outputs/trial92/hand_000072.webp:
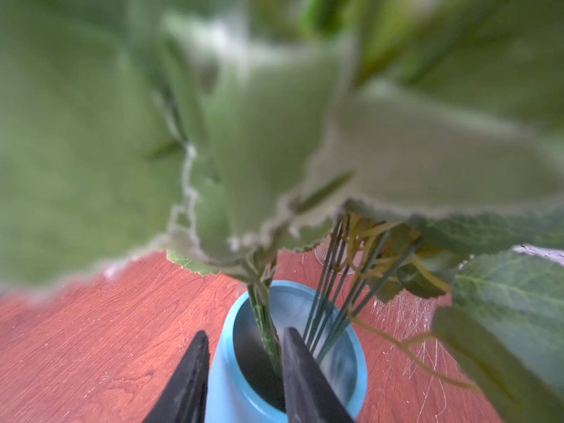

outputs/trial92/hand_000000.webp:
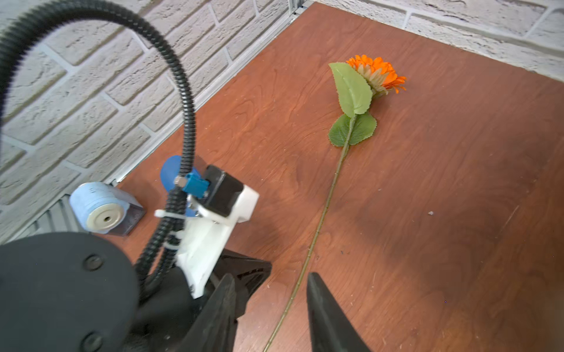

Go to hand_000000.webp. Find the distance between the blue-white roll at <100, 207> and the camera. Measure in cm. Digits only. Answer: 29.8
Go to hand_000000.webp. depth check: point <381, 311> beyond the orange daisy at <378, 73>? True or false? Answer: False.
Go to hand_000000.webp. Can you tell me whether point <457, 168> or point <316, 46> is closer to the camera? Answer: point <457, 168>
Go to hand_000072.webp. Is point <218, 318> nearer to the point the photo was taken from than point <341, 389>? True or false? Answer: False.
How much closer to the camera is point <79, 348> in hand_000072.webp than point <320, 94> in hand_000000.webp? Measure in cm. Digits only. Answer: 12.1
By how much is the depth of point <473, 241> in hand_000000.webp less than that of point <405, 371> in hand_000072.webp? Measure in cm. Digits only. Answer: 11.2
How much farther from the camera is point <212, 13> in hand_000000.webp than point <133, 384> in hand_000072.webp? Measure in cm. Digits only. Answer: 17.5
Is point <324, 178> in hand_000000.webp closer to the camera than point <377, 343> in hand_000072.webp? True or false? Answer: True.
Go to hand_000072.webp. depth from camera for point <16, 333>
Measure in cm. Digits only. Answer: 26.1
